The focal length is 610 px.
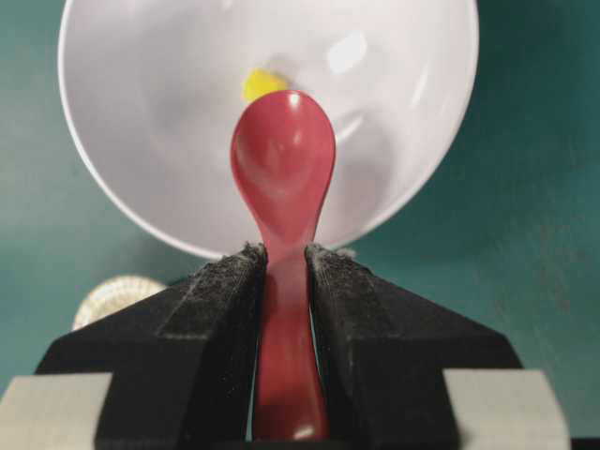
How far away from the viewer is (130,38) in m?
0.252

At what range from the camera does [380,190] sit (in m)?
0.205

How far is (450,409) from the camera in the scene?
0.241 ft

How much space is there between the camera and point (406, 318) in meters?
0.095

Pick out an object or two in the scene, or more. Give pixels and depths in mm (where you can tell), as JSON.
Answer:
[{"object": "block", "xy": [264, 83], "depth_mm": 249}, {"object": "bowl", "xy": [141, 112], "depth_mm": 250}, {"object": "spoon", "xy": [284, 177]}]

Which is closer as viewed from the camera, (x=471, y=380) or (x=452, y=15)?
(x=471, y=380)

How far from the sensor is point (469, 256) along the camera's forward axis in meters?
0.262

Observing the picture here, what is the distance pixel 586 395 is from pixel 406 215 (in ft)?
0.349

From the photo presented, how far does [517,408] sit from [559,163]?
8.01 inches

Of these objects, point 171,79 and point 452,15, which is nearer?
point 452,15

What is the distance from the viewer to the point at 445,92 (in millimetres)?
200

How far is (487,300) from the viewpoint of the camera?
0.261 meters

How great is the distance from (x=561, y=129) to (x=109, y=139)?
7.18 inches

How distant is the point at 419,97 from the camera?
0.216 metres

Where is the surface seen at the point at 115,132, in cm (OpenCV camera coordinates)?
(-7.1, -4.0, 23.9)

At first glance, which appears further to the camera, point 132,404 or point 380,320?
point 380,320

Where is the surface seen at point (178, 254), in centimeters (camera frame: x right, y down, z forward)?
(-5.7, 1.0, 29.3)

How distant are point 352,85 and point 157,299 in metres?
0.172
